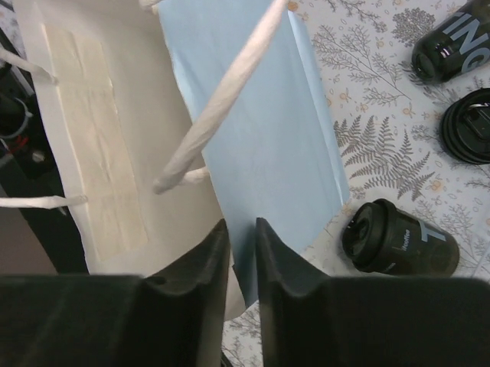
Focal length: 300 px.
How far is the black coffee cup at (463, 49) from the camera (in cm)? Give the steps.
Physical size ≈ 6.7 cm
Opposite edges: (442, 23), (476, 66)
Apparent size = √((476 − 442)² + (66 − 23)²) = 55 px
Depth = focal length × physical size ÷ apparent size = 300 × 6.7 ÷ 55 = 36.5 cm
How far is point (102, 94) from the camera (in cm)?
22.6
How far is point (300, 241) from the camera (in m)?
0.196
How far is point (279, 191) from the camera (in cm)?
18.2
